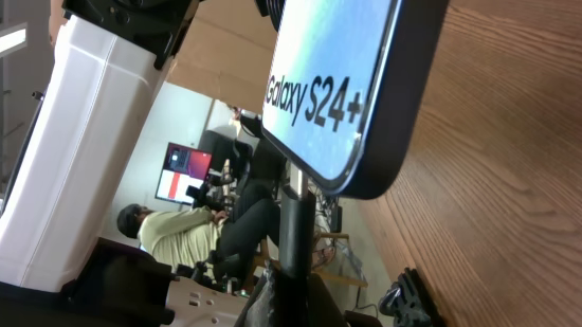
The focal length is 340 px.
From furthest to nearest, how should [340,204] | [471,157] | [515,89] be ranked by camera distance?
[340,204] > [471,157] > [515,89]

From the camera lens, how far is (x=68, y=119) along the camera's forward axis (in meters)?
0.21

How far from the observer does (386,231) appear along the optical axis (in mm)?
626

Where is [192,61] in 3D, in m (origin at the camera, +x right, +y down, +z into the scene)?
(-0.210, -0.217, 0.738)

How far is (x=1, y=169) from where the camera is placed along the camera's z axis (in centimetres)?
312.1

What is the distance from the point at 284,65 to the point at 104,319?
0.24 metres

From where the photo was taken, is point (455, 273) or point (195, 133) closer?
point (455, 273)

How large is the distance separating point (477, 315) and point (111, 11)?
1.558ft

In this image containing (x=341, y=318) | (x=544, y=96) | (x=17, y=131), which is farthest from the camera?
(x=17, y=131)

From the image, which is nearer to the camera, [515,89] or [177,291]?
[177,291]

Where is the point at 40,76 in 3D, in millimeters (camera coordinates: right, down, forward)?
(-2264, -787, 3153)

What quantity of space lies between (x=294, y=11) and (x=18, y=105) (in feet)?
12.62

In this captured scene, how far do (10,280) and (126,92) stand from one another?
0.15 metres

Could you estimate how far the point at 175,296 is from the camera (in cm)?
29.1

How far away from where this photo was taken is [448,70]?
58.2 cm

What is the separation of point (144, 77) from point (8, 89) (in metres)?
3.57

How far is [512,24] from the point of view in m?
0.47

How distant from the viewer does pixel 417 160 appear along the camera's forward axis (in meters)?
0.60

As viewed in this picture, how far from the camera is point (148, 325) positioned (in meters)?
0.26

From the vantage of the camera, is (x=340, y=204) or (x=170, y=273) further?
(x=340, y=204)

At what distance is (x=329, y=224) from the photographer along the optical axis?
280.6 cm

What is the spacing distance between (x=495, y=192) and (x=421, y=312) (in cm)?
18.8

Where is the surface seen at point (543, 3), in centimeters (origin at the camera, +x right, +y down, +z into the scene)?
(33.1, -20.9, 43.3)
